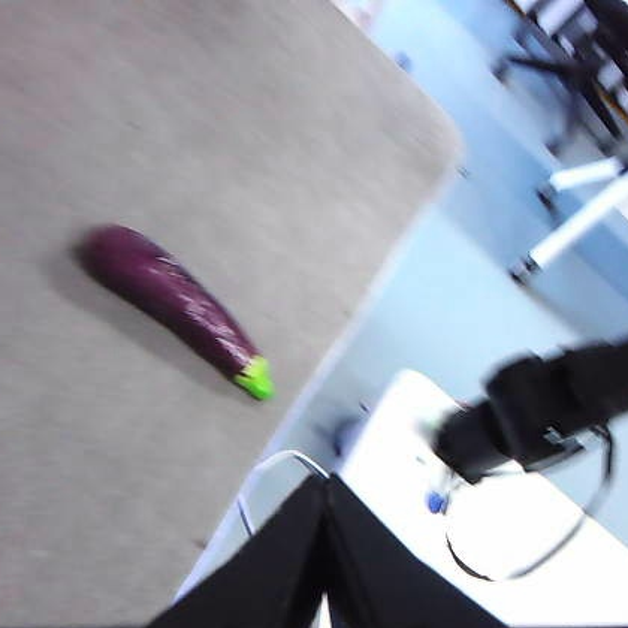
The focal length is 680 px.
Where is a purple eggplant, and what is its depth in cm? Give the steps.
Position in the image: (171, 304)
Edges: (167, 328), (200, 284)
Apparent size = √((200 − 167)² + (328 − 284)²) = 55 px
True size ≈ 4.1 cm
Depth = focal length × true size ÷ apparent size = 680 × 4.1 ÷ 55 = 50.7 cm
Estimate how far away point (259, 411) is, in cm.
51.4
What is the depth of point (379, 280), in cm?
65.1
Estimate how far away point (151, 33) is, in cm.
62.7
